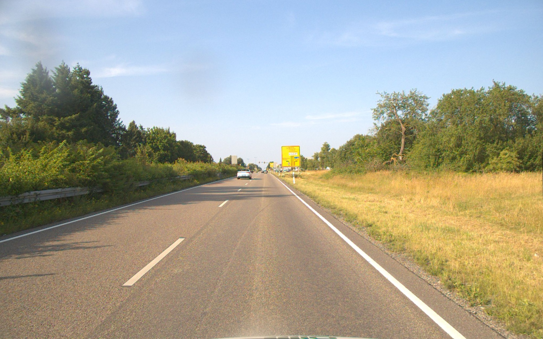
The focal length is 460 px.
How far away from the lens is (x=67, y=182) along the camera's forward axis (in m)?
15.5

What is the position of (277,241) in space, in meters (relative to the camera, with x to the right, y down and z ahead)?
(0.03, 1.48, 9.48)

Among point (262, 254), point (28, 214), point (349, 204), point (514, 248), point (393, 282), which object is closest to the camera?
point (393, 282)

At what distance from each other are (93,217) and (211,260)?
8.00 m

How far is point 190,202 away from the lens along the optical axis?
1982 centimetres

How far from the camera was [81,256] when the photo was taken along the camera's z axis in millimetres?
7886

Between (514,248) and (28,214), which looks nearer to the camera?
(514,248)

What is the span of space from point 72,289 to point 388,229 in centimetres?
780

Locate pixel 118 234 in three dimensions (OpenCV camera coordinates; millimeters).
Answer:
(-3588, 1474, 10393)

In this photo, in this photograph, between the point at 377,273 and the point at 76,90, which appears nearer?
the point at 377,273

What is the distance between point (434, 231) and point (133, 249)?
7013mm

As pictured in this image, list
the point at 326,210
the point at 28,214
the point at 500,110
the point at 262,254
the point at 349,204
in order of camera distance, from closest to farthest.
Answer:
the point at 262,254
the point at 28,214
the point at 326,210
the point at 349,204
the point at 500,110

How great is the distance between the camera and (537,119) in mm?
47743

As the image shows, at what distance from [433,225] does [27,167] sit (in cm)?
1177

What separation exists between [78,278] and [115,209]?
10.6 metres

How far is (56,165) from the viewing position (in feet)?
51.2

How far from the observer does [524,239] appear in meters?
10.1

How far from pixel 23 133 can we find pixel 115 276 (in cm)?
5214

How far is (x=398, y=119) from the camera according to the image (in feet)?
197

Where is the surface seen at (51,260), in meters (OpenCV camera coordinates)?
(-3.73, 1.48, 7.60)

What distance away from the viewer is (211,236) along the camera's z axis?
10174mm

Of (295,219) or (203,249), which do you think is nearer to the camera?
(203,249)

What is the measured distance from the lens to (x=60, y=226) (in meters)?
11.9
